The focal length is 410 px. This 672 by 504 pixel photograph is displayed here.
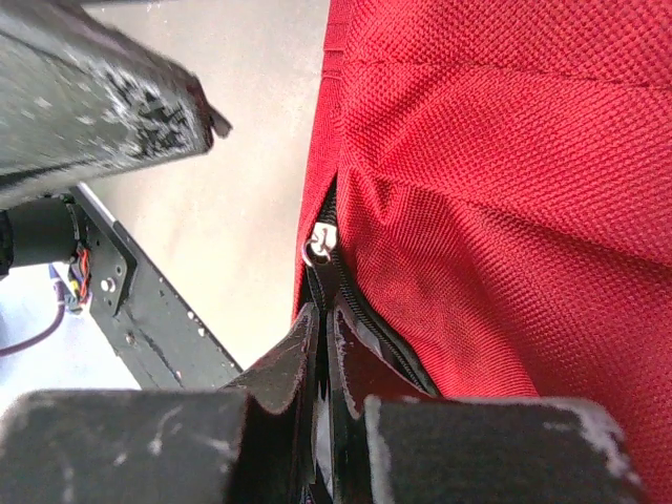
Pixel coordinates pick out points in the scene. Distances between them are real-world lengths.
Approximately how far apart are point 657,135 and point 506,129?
0.092 feet

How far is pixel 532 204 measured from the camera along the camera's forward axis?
92 mm

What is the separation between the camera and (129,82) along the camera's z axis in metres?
0.061

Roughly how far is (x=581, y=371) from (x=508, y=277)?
0.028m

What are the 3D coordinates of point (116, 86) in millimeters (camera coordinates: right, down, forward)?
(-33, -25, 61)

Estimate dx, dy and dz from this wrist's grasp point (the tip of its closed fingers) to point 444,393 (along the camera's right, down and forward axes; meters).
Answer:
(0.047, 0.034, 0.013)

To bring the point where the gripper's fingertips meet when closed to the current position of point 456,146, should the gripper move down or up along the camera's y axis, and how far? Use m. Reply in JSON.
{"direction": "up", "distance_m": 0.047}

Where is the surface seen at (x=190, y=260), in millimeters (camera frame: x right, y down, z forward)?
(-113, 4, 319)

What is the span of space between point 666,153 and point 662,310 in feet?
0.108

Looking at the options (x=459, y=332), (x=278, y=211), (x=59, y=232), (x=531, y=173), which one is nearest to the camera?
(x=531, y=173)

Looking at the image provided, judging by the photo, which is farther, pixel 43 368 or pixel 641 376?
pixel 43 368

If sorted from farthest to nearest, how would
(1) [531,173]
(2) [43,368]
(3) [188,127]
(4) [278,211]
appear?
(2) [43,368] → (4) [278,211] → (1) [531,173] → (3) [188,127]

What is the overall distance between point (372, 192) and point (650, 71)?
0.228 ft

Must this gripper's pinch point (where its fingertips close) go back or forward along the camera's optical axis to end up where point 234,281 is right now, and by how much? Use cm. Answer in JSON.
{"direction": "forward", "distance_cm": 14.4}

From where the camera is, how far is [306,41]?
0.229m

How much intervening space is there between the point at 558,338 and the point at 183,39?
11.93 inches

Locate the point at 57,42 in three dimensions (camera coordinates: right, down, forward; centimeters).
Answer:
(-3.8, -2.9, 5.6)

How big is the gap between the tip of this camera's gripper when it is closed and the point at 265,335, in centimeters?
14.6

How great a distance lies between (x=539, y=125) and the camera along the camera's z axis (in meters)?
0.089

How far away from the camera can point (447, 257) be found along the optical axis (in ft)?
0.404

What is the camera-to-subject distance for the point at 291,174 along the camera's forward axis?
24.9cm

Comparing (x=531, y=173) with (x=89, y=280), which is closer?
(x=531, y=173)

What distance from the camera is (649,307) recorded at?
87 millimetres

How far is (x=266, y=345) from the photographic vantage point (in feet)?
0.932

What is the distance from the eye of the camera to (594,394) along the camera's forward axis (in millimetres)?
99

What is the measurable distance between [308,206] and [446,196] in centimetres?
5.9

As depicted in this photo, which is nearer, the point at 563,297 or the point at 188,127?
the point at 188,127
